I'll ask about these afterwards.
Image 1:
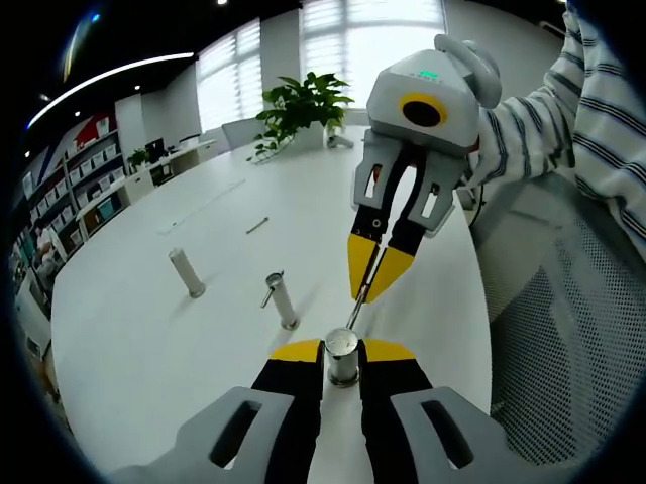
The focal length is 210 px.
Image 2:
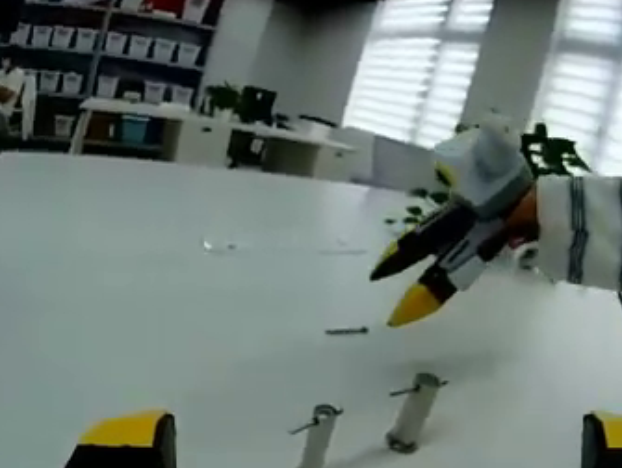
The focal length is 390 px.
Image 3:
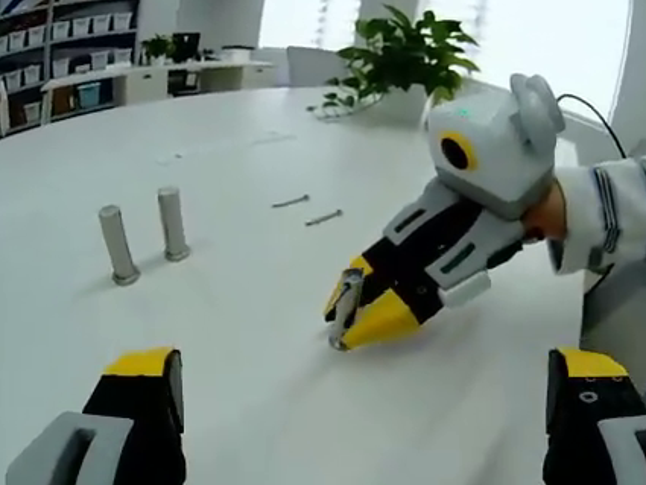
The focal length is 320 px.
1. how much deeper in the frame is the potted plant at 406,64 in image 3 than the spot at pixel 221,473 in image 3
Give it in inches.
26.4 inches more distance.
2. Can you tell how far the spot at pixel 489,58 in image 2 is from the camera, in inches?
The camera is 107.9 inches from the spot at pixel 489,58 in image 2.
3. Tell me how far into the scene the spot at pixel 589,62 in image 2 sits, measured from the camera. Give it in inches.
I'd estimate 81.3 inches.
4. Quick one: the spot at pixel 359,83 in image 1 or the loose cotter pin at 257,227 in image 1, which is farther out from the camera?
The spot at pixel 359,83 in image 1, it's more distant.
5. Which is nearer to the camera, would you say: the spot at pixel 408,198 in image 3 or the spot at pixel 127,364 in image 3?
It's the spot at pixel 127,364 in image 3.
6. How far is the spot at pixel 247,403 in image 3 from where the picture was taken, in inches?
I'd say 6.8 inches.
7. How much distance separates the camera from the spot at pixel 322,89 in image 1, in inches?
28.4 inches or so.
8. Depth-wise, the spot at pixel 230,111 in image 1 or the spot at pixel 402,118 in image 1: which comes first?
The closer one is the spot at pixel 402,118 in image 1.
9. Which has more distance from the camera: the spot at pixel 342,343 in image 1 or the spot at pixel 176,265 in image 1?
The spot at pixel 176,265 in image 1 is the more distant one.
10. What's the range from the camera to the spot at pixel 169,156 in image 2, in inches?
Around 124.0 inches.
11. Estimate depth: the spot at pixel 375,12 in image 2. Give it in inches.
164.7 inches, roughly.
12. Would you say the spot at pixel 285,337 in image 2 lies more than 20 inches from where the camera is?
No.
